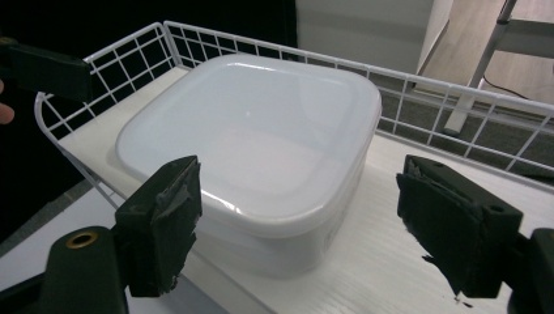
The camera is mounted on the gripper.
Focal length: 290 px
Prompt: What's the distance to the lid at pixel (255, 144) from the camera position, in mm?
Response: 146 mm

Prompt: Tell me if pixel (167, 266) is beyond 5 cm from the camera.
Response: yes

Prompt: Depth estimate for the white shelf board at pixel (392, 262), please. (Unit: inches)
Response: 6.1 in

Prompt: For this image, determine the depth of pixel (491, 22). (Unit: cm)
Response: 197.3 cm

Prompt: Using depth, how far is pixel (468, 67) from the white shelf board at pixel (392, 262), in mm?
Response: 1917 mm

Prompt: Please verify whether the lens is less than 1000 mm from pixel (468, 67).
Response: no

